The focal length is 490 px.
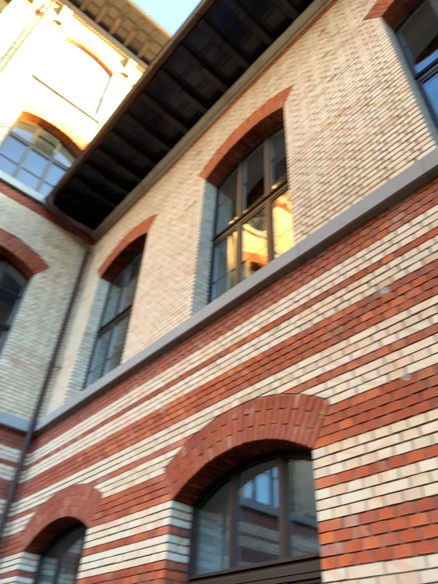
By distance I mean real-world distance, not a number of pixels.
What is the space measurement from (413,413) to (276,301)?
6.19 ft

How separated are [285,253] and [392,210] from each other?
1.18 metres

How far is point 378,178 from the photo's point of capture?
4387 millimetres

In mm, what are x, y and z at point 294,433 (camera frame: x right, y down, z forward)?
(580, 1121, 3709)

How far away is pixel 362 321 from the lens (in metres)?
3.72

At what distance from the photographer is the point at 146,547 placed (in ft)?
14.3

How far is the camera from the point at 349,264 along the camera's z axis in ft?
13.6

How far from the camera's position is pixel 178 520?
452 cm

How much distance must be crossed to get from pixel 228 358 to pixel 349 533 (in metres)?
2.13

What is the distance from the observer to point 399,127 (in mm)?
4453

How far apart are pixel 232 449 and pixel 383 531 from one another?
64.1 inches

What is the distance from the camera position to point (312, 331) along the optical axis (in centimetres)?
411

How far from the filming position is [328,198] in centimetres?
479

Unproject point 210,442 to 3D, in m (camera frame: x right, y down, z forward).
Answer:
(-0.07, 1.42, 4.43)

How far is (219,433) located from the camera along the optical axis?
436 cm

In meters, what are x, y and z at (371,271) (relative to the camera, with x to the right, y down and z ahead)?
(1.23, -0.12, 3.90)
